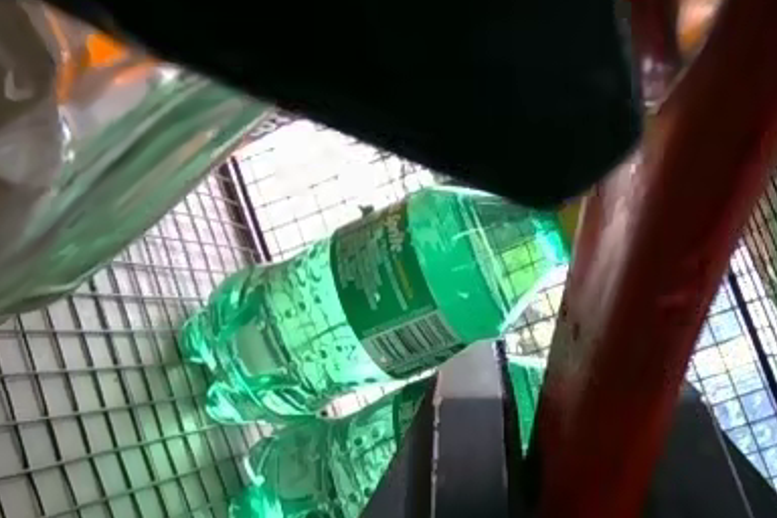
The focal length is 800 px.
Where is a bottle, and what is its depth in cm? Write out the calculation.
Position in the image: (432, 274)
Edge pixels: (210, 377), (555, 220)
Span in pixels = √((555 − 210)² + (377 − 220)²) = 379 px
Real span ≈ 13.5 cm
Distance = focal length × real span ÷ span in pixels = 800 × 13.5 ÷ 379 = 28.5 cm
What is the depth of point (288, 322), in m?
0.276
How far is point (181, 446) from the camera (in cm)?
27.2
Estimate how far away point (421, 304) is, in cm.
26.0
